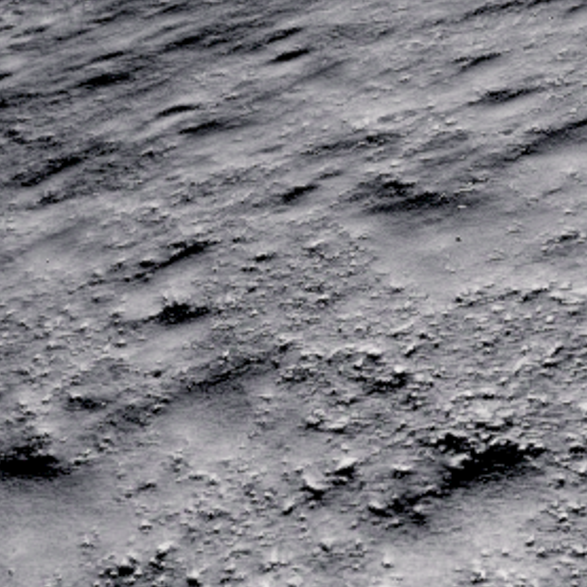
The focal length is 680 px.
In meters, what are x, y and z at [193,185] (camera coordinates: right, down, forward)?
(-1.21, -1.22, 8.36)

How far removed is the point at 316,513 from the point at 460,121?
15.9 ft

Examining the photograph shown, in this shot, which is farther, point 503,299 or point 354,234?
point 354,234

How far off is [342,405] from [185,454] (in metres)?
1.21

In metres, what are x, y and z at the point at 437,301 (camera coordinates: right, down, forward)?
(1.10, 0.10, 5.34)

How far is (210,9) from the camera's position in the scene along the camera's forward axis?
13.9m

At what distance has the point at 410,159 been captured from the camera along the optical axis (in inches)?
283

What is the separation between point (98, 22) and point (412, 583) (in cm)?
1528

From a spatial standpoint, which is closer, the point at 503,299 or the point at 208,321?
the point at 503,299

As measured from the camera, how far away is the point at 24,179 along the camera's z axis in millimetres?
10373

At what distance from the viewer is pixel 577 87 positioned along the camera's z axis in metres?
7.26

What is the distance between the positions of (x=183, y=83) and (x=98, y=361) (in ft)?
21.3

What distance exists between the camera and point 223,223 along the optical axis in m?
7.40

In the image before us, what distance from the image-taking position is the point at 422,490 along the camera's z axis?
400cm

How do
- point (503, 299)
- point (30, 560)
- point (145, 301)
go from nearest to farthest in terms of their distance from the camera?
point (30, 560) < point (503, 299) < point (145, 301)

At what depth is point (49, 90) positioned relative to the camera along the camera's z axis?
1327 cm

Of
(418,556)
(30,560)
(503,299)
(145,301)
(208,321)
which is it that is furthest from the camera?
(145,301)

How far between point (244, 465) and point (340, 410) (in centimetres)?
78

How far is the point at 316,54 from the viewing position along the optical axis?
10.4 metres

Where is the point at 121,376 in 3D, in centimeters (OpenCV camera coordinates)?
(-151, 75, 584)

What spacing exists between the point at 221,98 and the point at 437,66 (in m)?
3.18

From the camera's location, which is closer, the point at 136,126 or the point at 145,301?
the point at 145,301

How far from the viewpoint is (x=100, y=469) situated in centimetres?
499
